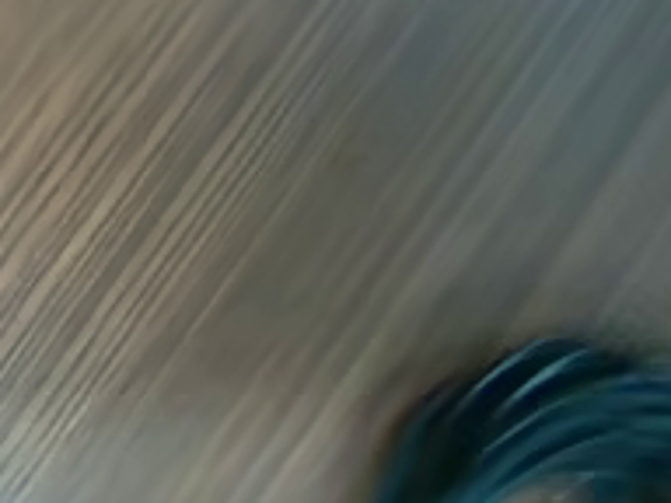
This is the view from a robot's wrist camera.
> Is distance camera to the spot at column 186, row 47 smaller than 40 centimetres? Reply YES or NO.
YES
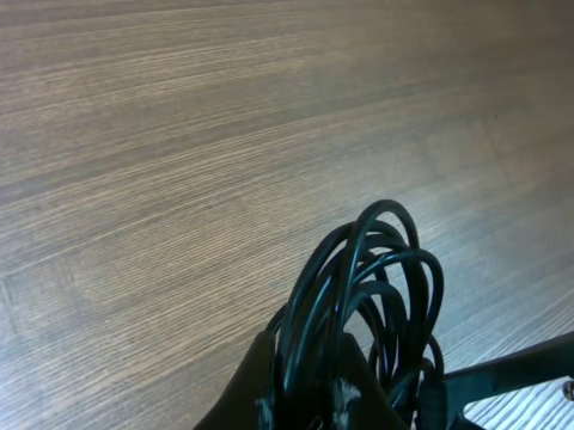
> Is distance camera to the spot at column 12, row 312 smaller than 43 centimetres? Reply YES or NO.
YES
